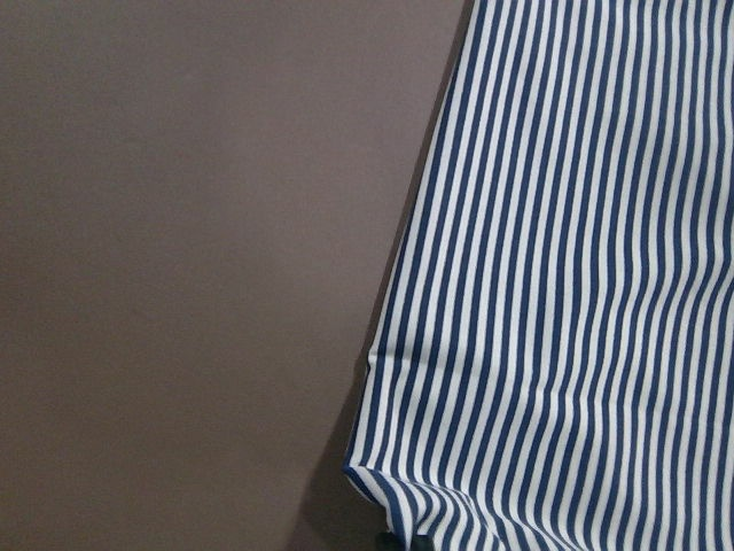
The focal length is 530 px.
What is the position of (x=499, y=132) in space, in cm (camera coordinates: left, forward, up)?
(-5.2, 21.1, 5.8)

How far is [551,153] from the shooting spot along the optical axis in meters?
0.21

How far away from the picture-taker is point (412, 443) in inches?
7.57

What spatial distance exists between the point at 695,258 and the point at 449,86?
0.12 m

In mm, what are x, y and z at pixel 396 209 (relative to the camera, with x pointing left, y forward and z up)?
(-11, 208, 27)

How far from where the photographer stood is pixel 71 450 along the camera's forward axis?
7.53 inches

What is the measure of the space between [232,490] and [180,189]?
4.46 inches

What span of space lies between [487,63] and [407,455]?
15.5 centimetres

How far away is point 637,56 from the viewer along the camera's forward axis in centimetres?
21.7

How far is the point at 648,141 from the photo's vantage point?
0.21 m

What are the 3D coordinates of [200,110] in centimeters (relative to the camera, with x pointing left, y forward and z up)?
(6.5, 20.7, 6.5)

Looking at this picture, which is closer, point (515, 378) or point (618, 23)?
point (515, 378)

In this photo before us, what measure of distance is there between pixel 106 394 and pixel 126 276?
4.4cm

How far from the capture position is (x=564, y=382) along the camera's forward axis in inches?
7.92

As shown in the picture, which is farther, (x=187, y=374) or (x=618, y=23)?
(x=618, y=23)

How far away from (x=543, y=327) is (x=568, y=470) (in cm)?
5.2

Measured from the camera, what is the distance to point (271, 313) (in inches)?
7.90

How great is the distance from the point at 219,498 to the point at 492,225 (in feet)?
0.47

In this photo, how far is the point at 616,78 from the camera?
21.6cm

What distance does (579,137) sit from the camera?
213mm

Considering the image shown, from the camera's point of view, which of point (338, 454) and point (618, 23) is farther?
point (618, 23)
